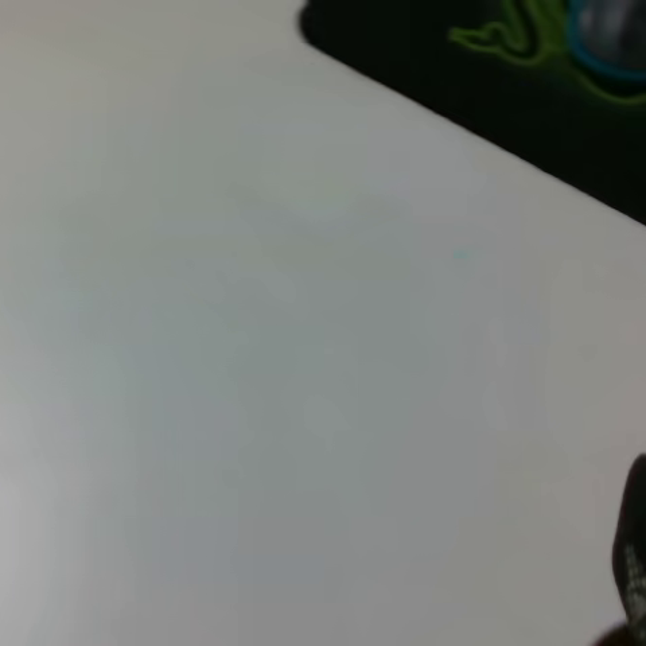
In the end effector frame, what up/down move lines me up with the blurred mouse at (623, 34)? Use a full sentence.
Relative to where the jaws point in the wrist view, the blurred mouse at (623, 34) is 4.9 cm up.

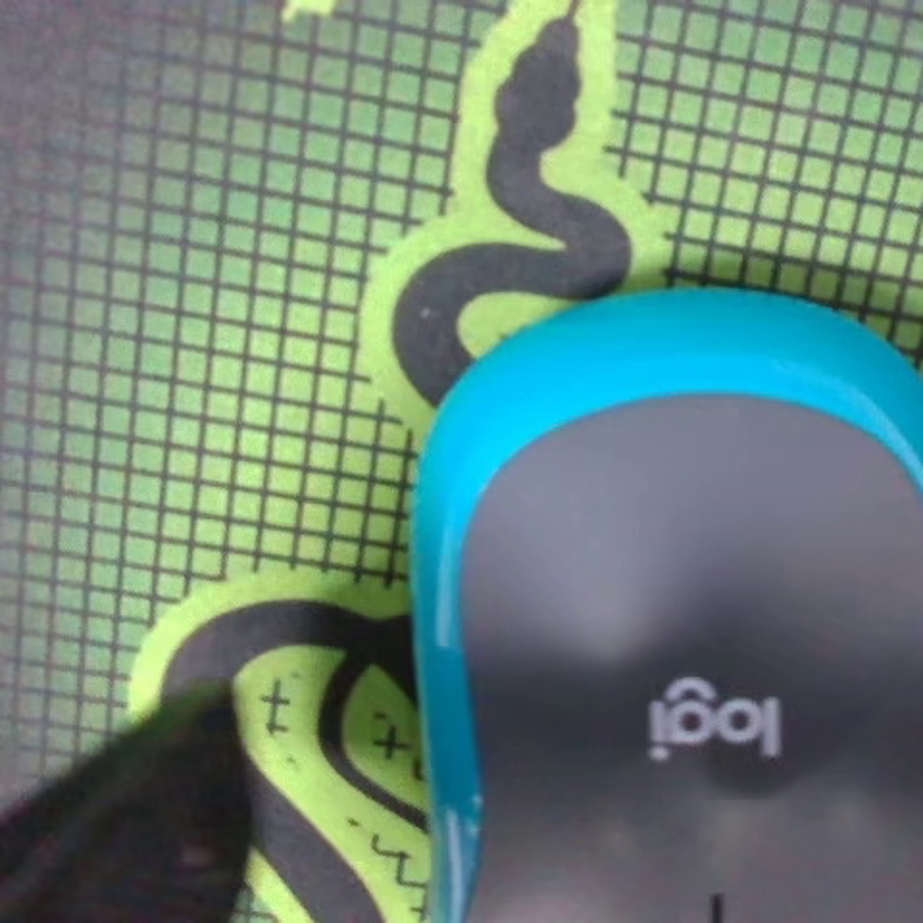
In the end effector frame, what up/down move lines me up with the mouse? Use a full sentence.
Relative to where the jaws point in the wrist view, the mouse is 2.5 cm up.

